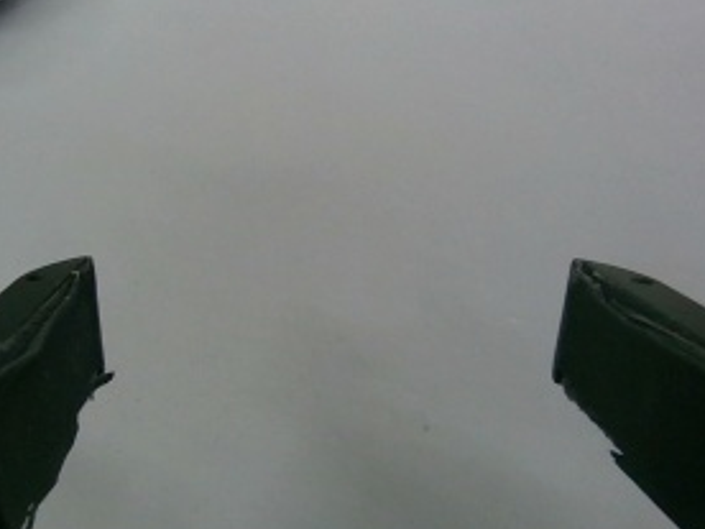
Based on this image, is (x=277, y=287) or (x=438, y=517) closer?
(x=438, y=517)

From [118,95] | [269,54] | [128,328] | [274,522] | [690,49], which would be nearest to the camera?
[274,522]

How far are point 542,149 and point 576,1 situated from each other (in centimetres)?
11.0

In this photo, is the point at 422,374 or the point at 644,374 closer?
the point at 644,374

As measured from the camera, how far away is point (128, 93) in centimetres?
20.7

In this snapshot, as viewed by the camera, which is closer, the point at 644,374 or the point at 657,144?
the point at 644,374

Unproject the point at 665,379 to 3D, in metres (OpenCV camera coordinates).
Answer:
(0.040, 0.015, 0.077)

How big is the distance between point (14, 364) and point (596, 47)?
0.267 meters

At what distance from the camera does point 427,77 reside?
233 mm

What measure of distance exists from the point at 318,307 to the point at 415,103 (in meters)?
0.101

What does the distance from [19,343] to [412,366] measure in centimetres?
11.3

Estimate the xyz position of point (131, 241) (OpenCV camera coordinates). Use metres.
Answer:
(-0.070, -0.007, 0.169)

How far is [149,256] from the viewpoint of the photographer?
16.7 centimetres

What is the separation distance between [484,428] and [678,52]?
0.674 ft

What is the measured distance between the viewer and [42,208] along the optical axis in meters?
0.172

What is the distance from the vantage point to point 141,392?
144mm

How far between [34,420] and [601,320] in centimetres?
8.1

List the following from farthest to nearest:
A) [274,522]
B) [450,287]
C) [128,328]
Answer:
1. [450,287]
2. [128,328]
3. [274,522]

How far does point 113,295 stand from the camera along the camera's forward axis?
15.8 centimetres

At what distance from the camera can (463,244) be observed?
18.6cm

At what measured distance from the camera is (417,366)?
160 mm

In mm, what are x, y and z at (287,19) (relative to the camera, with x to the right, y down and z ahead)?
(-30, -110, 245)

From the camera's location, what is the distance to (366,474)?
142 millimetres
